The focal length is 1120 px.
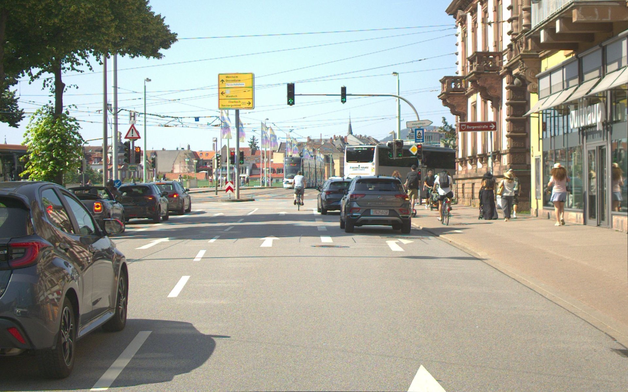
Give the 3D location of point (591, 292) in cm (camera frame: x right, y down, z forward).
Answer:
(368, 132, 1478)

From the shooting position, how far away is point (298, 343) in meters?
10.0

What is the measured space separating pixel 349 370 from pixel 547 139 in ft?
99.9

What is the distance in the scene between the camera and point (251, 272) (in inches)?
673

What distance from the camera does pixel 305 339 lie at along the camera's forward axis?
33.5 feet

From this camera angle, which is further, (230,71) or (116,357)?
(230,71)

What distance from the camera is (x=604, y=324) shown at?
11944 millimetres

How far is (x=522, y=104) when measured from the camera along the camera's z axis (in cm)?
4316

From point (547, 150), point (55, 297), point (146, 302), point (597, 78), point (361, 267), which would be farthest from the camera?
point (547, 150)

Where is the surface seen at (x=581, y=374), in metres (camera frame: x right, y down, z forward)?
(2.13, 1.43, 8.85)

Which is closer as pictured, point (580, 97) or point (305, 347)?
point (305, 347)

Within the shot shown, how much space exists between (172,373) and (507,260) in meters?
12.6

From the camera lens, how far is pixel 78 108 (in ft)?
134

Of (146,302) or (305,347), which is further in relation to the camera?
(146,302)

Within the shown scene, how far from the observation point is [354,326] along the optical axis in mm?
11258

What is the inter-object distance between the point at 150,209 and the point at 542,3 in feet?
49.6

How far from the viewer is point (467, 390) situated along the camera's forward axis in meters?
8.04

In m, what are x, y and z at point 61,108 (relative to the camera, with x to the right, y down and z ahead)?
(-9.06, -3.02, 40.59)

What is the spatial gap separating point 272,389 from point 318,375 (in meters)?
0.67

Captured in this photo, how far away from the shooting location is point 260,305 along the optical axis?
42.4ft

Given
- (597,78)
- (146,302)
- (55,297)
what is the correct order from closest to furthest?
(55,297)
(146,302)
(597,78)

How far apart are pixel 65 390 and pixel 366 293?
267 inches

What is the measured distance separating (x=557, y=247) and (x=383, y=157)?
42.6m
